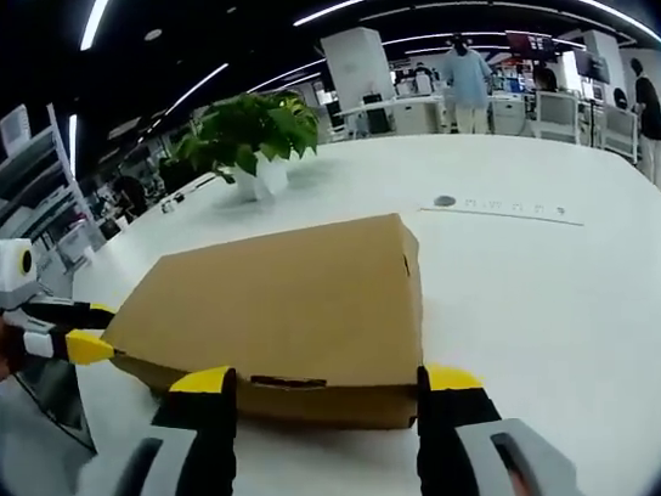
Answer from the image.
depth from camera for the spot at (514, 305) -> It's about 19.9 cm away.
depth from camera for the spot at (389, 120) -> It's about 405.1 cm away.
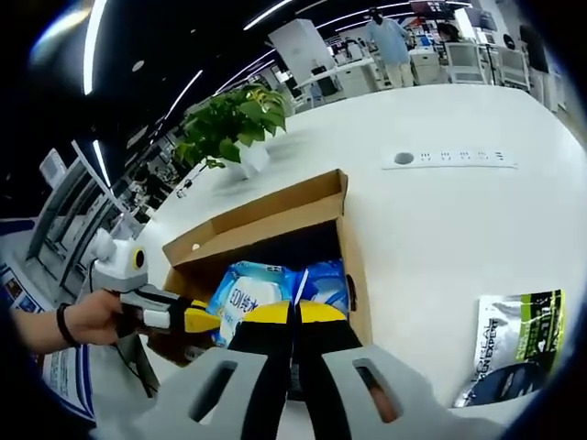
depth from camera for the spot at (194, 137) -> It's about 44.7 cm away.
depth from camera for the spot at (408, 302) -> It's about 16.7 cm away.
